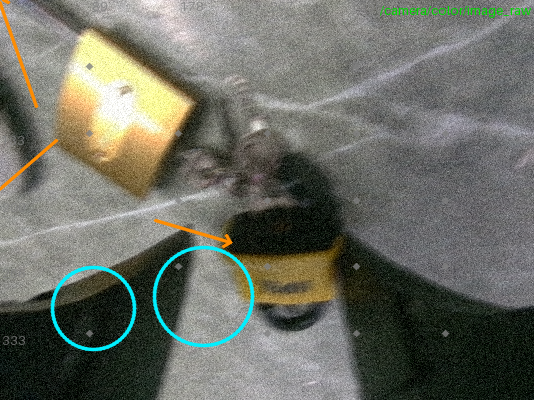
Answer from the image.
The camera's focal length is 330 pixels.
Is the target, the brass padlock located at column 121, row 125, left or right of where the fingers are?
Left.

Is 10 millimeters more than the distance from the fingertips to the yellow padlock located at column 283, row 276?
No.

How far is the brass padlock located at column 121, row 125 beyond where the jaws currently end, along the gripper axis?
21 millimeters.

